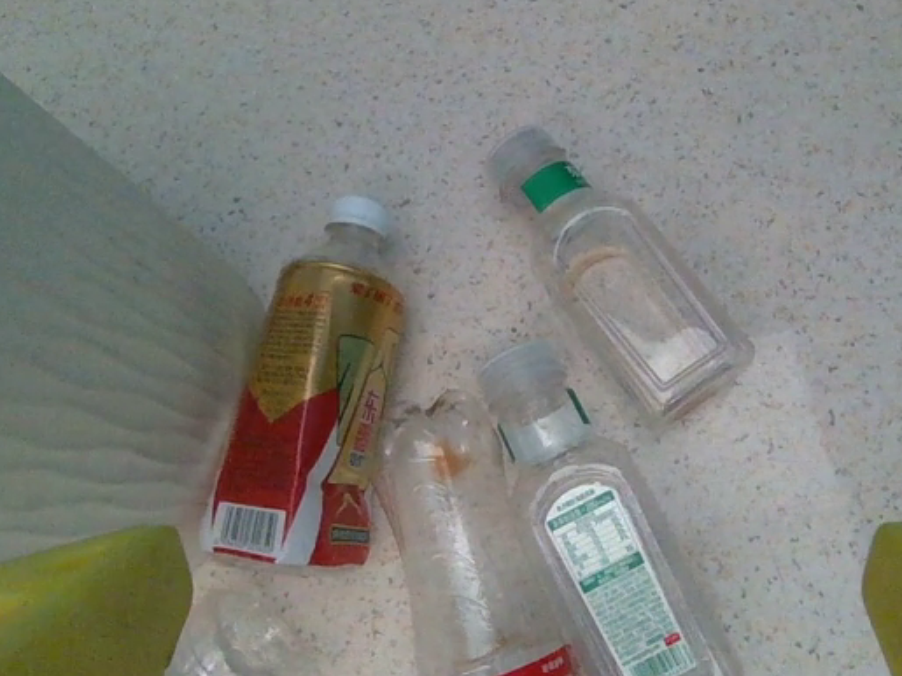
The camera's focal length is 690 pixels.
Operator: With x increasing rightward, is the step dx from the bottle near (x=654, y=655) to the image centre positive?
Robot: no
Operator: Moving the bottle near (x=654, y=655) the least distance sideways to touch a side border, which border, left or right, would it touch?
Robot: right
